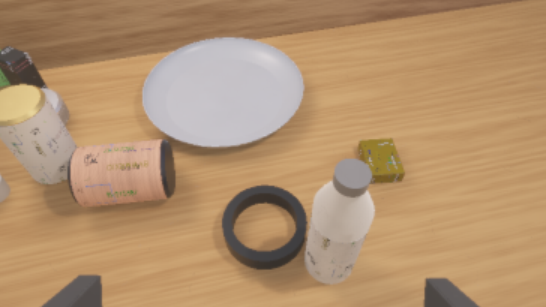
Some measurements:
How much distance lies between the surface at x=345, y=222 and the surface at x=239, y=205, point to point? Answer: 17 cm.
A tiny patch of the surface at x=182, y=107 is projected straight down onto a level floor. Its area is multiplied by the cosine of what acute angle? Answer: 0 degrees.
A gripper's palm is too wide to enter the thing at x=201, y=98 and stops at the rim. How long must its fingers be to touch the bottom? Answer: 2 cm.
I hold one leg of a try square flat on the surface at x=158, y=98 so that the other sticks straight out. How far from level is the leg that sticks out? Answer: 62 degrees.
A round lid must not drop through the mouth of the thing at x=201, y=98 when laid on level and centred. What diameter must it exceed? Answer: 24 cm.
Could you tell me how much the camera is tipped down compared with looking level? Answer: 52 degrees.
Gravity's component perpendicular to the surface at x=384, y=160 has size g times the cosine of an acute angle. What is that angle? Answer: 0 degrees.
